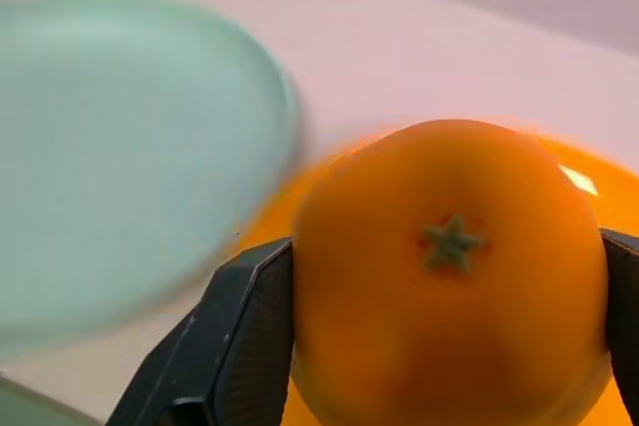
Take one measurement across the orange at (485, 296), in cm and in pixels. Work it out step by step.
Physical size ≈ 5.6 cm
Edge pixels: (295, 296), (605, 296)
Size in pixels = 605 − 295 = 310 px
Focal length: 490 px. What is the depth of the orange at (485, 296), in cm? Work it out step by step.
Depth = focal length × physical size / size in pixels = 490 × 5.6 / 310 = 8.9 cm
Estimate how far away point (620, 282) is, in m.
0.085
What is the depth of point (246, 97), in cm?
23.5
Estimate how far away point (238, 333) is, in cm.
6.6
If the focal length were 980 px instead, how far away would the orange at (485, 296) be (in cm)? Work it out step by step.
Depth = focal length × physical size / size in pixels = 980 × 5.6 / 310 = 17.7 cm
